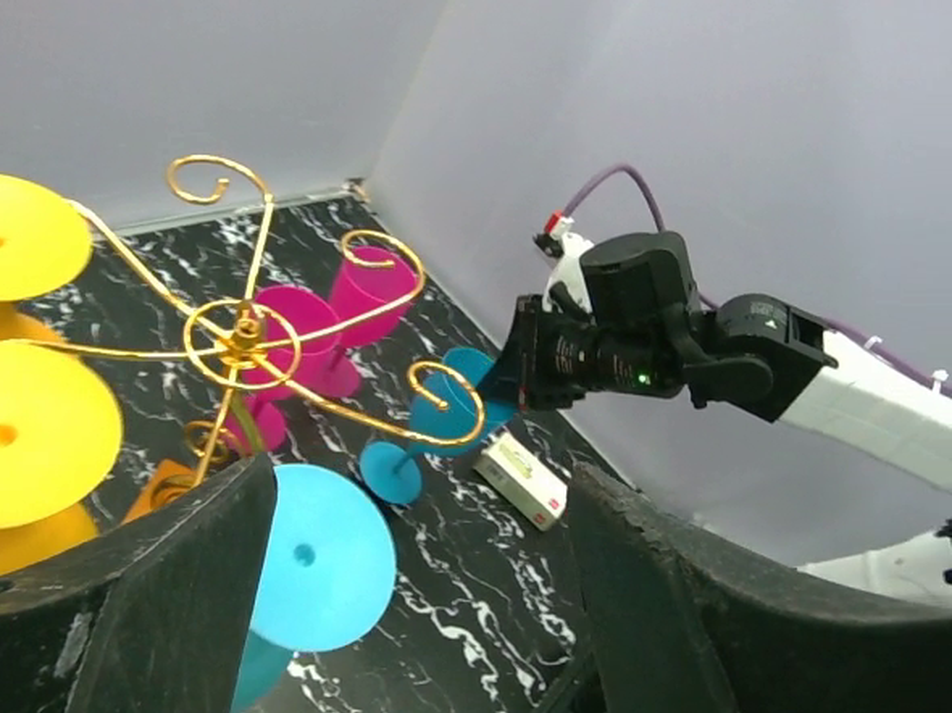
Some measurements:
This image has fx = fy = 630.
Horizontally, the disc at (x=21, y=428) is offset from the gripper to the left.
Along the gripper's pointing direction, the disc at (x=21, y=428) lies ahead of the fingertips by 1.8 inches.
